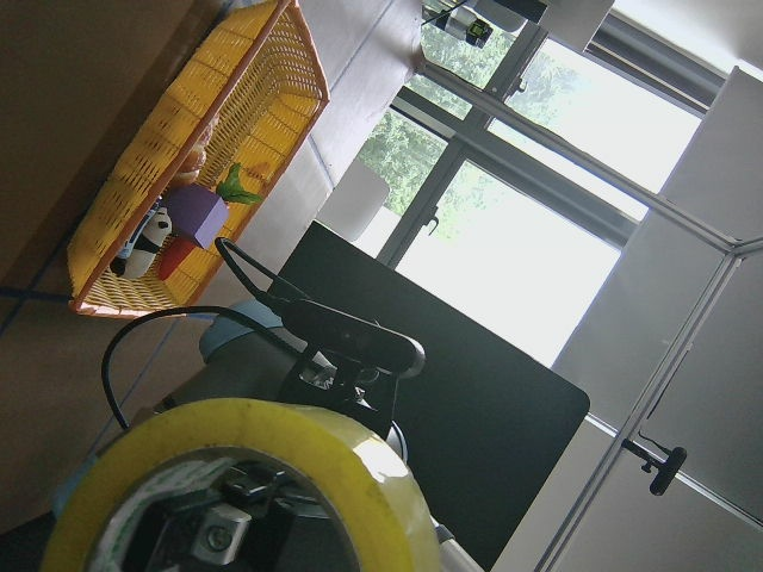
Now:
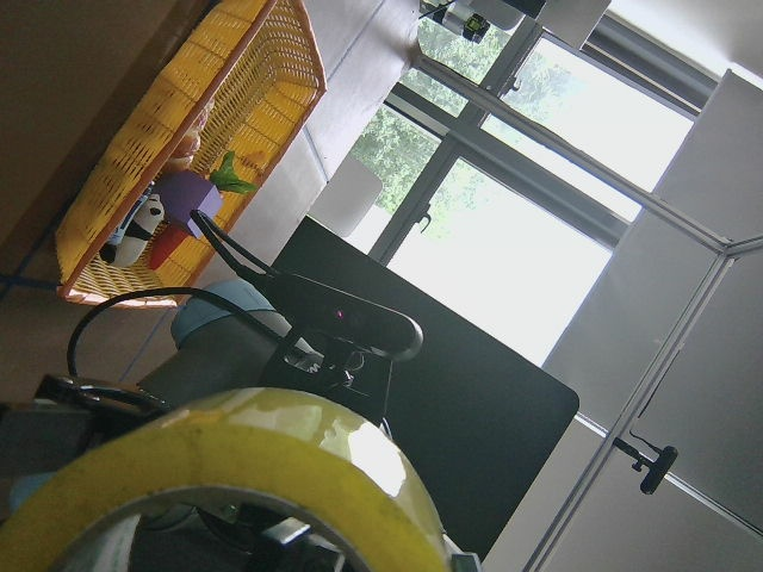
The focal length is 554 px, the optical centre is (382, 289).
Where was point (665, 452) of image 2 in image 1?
[675, 453]
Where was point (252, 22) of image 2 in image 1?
[254, 39]
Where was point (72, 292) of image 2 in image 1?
[83, 305]
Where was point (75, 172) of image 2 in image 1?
[85, 188]
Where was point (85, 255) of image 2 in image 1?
[95, 269]
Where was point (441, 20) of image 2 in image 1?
[444, 26]
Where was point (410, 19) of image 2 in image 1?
[413, 26]
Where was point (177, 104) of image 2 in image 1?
[182, 121]
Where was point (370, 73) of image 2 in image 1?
[373, 81]
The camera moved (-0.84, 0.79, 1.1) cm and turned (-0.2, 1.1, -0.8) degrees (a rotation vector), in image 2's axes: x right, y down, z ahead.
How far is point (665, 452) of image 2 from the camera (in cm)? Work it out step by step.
Match in image 1: (675, 453)
Lens distortion: small
Corrected for the turn = (675, 453) rotated by (0.2, -1.1, 0.8) degrees = (659, 453)
Disparity in x = 659 − 665 = -6 px, too small to triangulate
Depth ≈ 123.0 cm
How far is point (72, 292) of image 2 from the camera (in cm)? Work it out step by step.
Match in image 1: (83, 305)
Lens distortion: small
Corrected for the turn = (83, 305) rotated by (0.2, -1.1, 0.8) degrees = (69, 299)
Disparity in y = 299 − 292 = 7 px, too small to triangulate
Depth ≈ 55.8 cm
